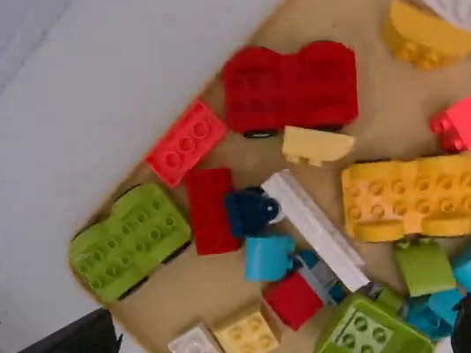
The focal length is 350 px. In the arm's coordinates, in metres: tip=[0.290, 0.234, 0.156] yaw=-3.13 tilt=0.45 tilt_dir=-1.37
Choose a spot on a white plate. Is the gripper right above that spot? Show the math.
White plate: at (460, 11)
Going straight down, the gripper lands at: (304, 241)
Offset right in the picture ≈ 0.112 m
Offset up in the picture ≈ 0.167 m
Picture right, in the arm's axes = (cos(yaw), sin(yaw)) = (cos(-3.13), sin(-3.13)) = (-1.000, -0.012)
Picture up, in the arm's axes = (-sin(yaw), cos(yaw)) = (0.012, -1.000)
Move = offset right × picture right + offset up × picture up = 0.112 × (-1.000, -0.012) + 0.167 × (0.012, -1.000) = (-0.110, -0.168) m
New position = tip + move = (0.290, 0.234) + (-0.110, -0.168) = (0.180, 0.066) m
Length of the move = √((-0.110)² + (-0.168)²) = 0.201 m
Lined up (within 0.02 m)? 0.201 ≥ 0.02, so no
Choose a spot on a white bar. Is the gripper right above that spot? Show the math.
White bar: at (314, 230)
Going straight down, the gripper lands at: (304, 241)
Offset right in the picture ≈ 0.007 m
Offset up in the picture ≈ 0.013 m
Picture right, in the arm's axes = (cos(yaw), sin(yaw)) = (cos(-3.13), sin(-3.13)) = (-1.000, -0.012)
Picture up, in the arm's axes = (-sin(yaw), cos(yaw)) = (0.012, -1.000)
Move = offset right × picture right + offset up × picture up = 0.007 × (-1.000, -0.012) + 0.013 × (0.012, -1.000) = (-0.007, -0.013) m
New position = tip + move = (0.290, 0.234) + (-0.007, -0.013) = (0.283, 0.221) m
Length of the move = √((-0.007)² + (-0.013)²) = 0.015 m
Lined up (within 0.02 m)? 0.015 < 0.02, so yes
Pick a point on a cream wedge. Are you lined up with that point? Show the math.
Cream wedge: at (316, 146)
Going straight down, the gripper lands at: (304, 241)
Offset right in the picture ≈ 0.009 m
Offset up in the picture ≈ 0.071 m
Picture right, in the arm's axes = (cos(yaw), sin(yaw)) = (cos(-3.13), sin(-3.13)) = (-1.000, -0.012)
Picture up, in the arm's axes = (-sin(yaw), cos(yaw)) = (0.012, -1.000)
Move = offset right × picture right + offset up × picture up = 0.009 × (-1.000, -0.012) + 0.071 × (0.012, -1.000) = (-0.008, -0.071) m
New position = tip + move = (0.290, 0.234) + (-0.008, -0.071) = (0.282, 0.163) m
Length of the move = √((-0.008)² + (-0.071)²) = 0.071 m
Lined up (within 0.02 m)? 0.071 ≥ 0.02, so no
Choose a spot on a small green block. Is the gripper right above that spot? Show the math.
Small green block: at (426, 266)
Going straight down, the gripper lands at: (304, 241)
Offset right in the picture ≈ 0.088 m
Offset up in the picture ≈ -0.015 m
Picture right, in the arm's axes = (cos(yaw), sin(yaw)) = (cos(-3.13), sin(-3.13)) = (-1.000, -0.012)
Picture up, in the arm's axes = (-sin(yaw), cos(yaw)) = (0.012, -1.000)
Move = offset right × picture right + offset up × picture up = 0.088 × (-1.000, -0.012) + (-0.015) × (0.012, -1.000) = (-0.088, 0.014) m
New position = tip + move = (0.290, 0.234) + (-0.088, 0.014) = (0.202, 0.248) m
Length of the move = √((-0.088)² + 0.014²) = 0.089 m
Lined up (within 0.02 m)? 0.089 ≥ 0.02, so no
